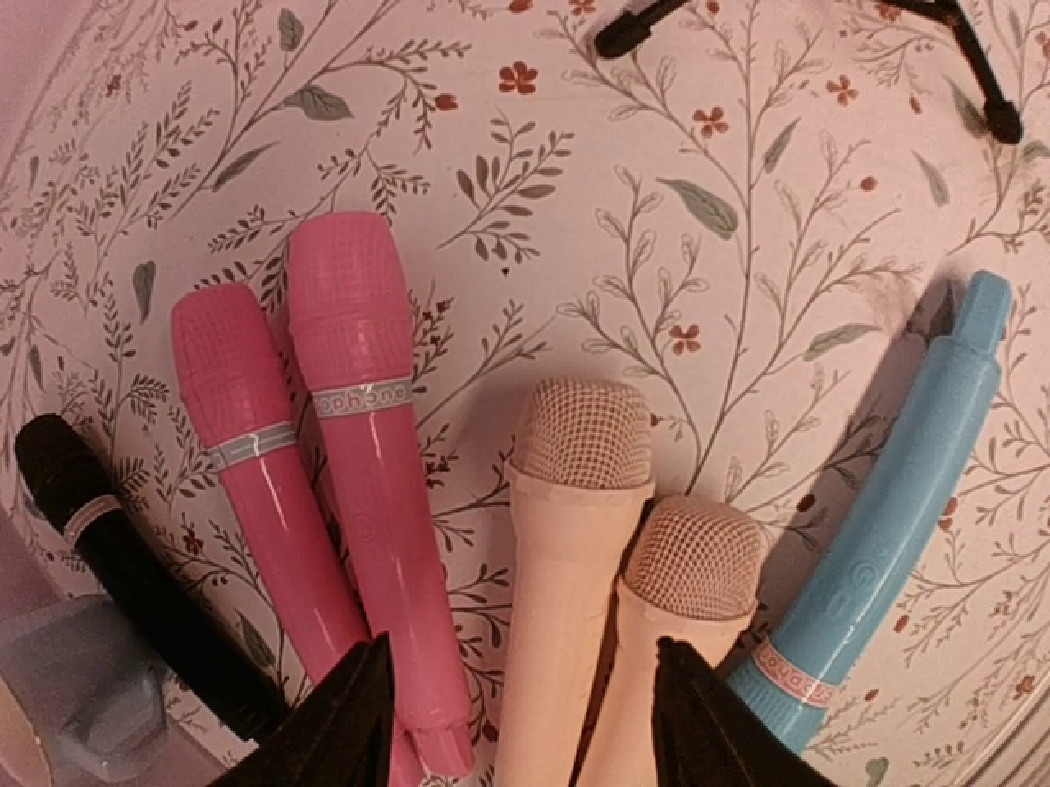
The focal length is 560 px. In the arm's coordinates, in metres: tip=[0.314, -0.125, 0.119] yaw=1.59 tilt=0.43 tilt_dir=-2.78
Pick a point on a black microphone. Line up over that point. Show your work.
Black microphone: at (68, 479)
Where the gripper would land: (559, 547)
Error right in the image ≈ -0.245 m
Error up in the image ≈ 0.003 m
Image right, in the arm's axes = (cos(yaw), sin(yaw)) = (cos(1.59), sin(1.59)) = (-0.019, 1.000)
Image up, in the arm's axes = (-sin(yaw), cos(yaw)) = (-1.000, -0.019)
Move = error right * image right + error up * image up = -0.245 * (-0.019, 1.000) + 0.003 * (-1.000, -0.019) = (0.002, -0.245) m
Target = tip + move = (0.314, -0.125) + (0.002, -0.245) = (0.316, -0.370) m
Distance to move = sqrt(0.002^2 + (-0.245)^2) = 0.245 m
Lined up before the move (within 0.02 m)? 0.245 >= 0.02, so no
